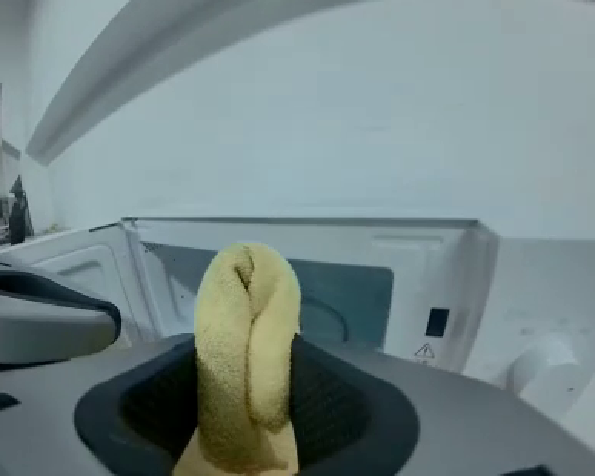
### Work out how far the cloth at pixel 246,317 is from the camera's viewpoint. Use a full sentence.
The distance between the lens and the cloth at pixel 246,317 is 94 millimeters.

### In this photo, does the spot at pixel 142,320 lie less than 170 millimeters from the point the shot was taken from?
Nope

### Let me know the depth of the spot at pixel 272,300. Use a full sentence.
From the viewpoint of this photo, the spot at pixel 272,300 is 98 millimeters away.

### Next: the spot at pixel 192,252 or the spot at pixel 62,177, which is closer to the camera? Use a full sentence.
Comparing the spot at pixel 192,252 and the spot at pixel 62,177, the smaller distance from the camera belongs to the spot at pixel 192,252.

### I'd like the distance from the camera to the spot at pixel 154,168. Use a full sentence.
The range from the camera to the spot at pixel 154,168 is 613 millimeters.

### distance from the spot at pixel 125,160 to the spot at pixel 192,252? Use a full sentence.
Measured in 3D, the distance from the spot at pixel 125,160 to the spot at pixel 192,252 is 614 millimeters.

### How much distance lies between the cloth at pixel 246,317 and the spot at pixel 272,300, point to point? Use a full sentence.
The 3D distance between the cloth at pixel 246,317 and the spot at pixel 272,300 comes to 13 millimeters.

